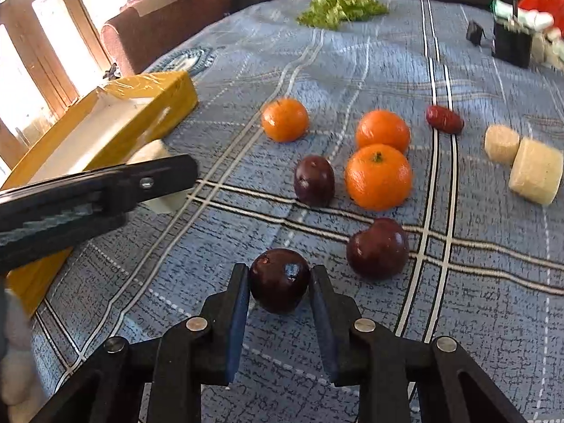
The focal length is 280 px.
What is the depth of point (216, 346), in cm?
7.2
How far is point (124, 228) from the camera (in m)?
0.188
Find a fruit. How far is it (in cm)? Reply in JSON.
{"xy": [378, 175], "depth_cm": 13.1}
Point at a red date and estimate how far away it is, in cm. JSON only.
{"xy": [438, 117], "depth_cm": 16.9}
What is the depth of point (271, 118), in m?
0.193
